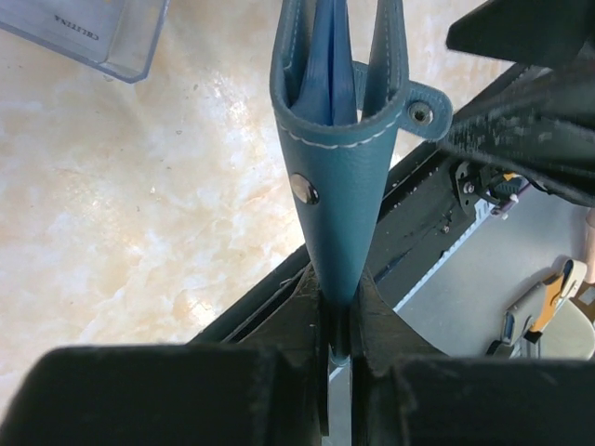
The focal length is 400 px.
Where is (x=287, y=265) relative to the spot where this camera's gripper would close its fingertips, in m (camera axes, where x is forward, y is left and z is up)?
(0.194, 0.023, -0.016)

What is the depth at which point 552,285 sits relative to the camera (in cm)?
68.9

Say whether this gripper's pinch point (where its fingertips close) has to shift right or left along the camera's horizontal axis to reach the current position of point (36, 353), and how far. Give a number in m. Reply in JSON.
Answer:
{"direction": "left", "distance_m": 0.038}

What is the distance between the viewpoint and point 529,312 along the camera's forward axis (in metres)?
0.67

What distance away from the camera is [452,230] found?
0.46 metres

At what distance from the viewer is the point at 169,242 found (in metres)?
0.27

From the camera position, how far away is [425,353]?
0.237 ft

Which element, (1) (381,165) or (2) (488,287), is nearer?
(1) (381,165)

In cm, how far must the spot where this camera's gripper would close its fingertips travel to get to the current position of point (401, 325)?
6.1

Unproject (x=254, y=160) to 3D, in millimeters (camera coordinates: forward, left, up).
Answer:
(288, 30, 44)

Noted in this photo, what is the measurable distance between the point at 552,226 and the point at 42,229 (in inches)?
28.01

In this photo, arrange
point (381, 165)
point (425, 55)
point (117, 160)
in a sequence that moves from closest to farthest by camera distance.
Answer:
point (381, 165)
point (117, 160)
point (425, 55)

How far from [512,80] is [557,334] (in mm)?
1128

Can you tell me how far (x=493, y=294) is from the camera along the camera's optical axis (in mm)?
592

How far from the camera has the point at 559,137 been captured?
0.13m

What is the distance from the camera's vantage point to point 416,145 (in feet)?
1.25

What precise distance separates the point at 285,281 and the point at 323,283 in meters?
0.24

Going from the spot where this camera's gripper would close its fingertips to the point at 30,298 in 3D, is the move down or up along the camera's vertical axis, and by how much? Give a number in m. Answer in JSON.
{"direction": "down", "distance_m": 0.023}

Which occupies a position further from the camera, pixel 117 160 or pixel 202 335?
pixel 202 335

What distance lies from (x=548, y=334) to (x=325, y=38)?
1.46 m

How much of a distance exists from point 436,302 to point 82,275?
39.9cm

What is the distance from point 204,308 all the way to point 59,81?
0.17 m

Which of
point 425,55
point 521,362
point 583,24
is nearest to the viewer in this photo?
point 521,362

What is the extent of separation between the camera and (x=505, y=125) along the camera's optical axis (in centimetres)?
13.0

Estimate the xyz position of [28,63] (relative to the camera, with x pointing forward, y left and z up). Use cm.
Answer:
(20.2, 12.6, 7.5)

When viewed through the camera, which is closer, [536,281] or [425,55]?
[425,55]

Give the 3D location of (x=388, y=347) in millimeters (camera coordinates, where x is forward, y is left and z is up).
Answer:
(72, -17, -23)
